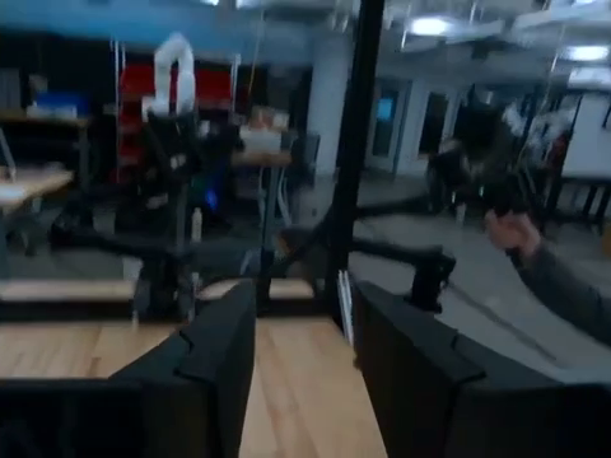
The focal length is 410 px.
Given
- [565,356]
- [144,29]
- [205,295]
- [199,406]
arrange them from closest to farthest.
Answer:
[199,406] < [205,295] < [565,356] < [144,29]

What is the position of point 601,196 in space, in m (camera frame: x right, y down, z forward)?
(3.528, -0.387, 5.176)

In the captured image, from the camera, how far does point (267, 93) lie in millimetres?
4323

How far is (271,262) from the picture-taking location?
886 millimetres

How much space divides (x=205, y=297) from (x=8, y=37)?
3828 millimetres

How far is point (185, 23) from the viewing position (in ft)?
13.564

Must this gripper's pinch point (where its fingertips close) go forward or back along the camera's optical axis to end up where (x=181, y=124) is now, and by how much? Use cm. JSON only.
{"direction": "forward", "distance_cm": 58.8}

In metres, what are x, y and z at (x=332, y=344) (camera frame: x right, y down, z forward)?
(0.053, 0.229, 0.821)

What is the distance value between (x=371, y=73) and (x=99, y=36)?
397.7cm

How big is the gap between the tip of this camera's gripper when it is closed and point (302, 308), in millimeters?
828

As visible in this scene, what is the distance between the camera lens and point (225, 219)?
286.4cm

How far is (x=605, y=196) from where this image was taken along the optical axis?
5.159 metres

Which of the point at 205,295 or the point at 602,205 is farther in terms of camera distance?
the point at 602,205

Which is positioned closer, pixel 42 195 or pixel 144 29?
pixel 42 195

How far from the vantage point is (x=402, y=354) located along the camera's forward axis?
7.7 centimetres

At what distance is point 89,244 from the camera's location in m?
0.815

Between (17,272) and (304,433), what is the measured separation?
107.30 inches

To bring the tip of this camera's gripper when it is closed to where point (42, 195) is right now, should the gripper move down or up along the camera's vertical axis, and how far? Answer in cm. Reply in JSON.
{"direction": "up", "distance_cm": 18.5}

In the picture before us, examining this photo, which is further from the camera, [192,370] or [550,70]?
[550,70]

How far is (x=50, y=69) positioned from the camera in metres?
3.460

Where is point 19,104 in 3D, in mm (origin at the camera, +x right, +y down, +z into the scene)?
(-2411, -1049, 3280)

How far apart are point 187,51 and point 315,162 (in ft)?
7.119

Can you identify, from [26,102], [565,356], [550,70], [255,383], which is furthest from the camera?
[550,70]

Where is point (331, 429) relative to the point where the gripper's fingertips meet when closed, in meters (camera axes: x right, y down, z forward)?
(0.035, 0.271, 0.488)

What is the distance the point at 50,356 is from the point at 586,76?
19.560 feet

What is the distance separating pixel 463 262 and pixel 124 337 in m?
3.865

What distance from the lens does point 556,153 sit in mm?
5128
